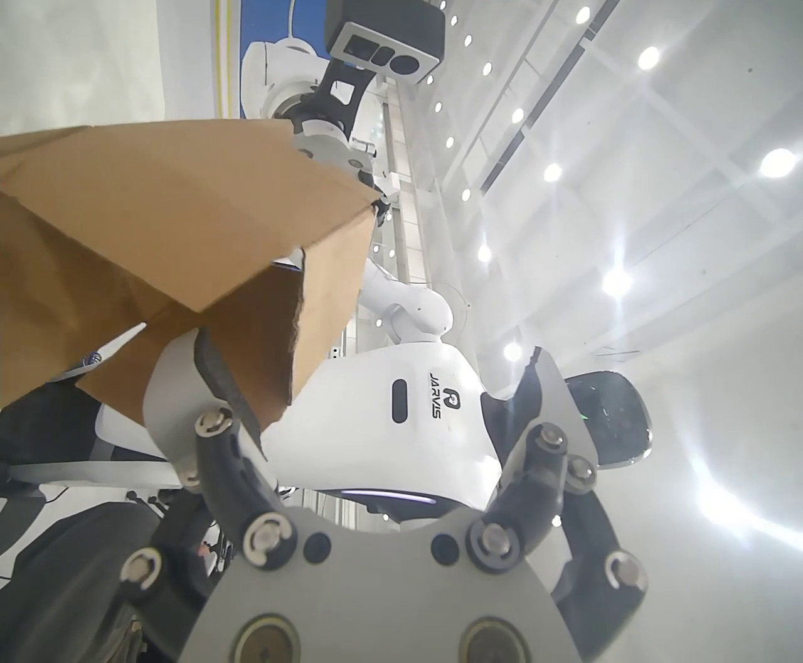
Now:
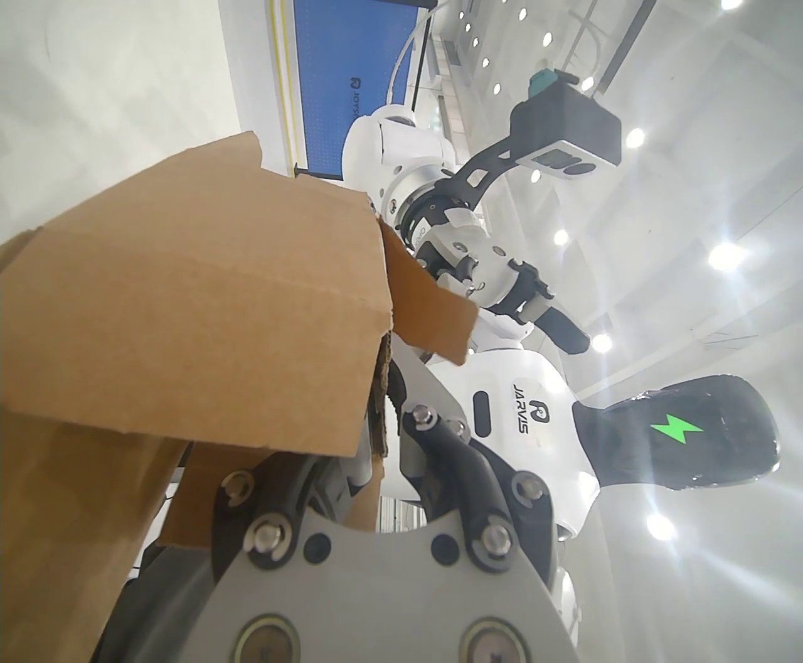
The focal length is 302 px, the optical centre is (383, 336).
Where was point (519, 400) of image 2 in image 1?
[434, 388]
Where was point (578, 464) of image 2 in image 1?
[483, 448]
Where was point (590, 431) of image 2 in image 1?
[495, 419]
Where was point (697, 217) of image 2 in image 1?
[596, 247]
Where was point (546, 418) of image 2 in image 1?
[457, 405]
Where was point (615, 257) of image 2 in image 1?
[527, 276]
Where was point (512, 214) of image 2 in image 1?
[444, 227]
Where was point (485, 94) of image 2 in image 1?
[427, 110]
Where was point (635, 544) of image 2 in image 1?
hidden
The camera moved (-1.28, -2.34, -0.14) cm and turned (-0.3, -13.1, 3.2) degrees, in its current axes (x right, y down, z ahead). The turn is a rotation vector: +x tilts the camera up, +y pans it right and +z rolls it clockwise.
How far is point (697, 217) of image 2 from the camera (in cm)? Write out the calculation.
Match in image 1: (596, 247)
Lens distortion: too large to triangulate
Depth by eye ~ 315.2 cm
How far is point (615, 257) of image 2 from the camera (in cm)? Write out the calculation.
Match in image 1: (527, 276)
Lens distortion: too large to triangulate
Depth by eye ~ 404.9 cm
